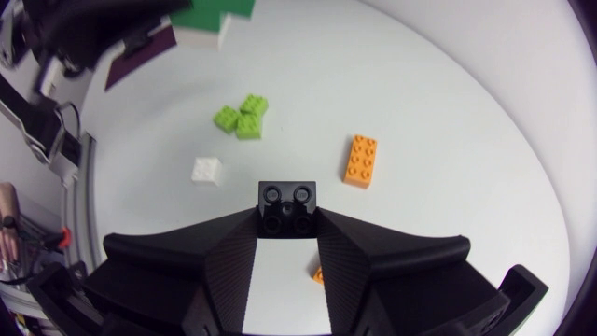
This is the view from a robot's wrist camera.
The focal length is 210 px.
Between the small black brick located at (286,210) and point (376,157), the one that lies farther from the camera is point (376,157).
From the camera's viewpoint, the closer of point (450,211) and point (268,301) is point (268,301).
In camera coordinates, point (330,192) has a depth of 0.249 m.
Comparing how far point (238,106) and point (212,202) are from the camera, the nearer is point (212,202).
Measured from the camera, point (308,248) is 0.218 m away.
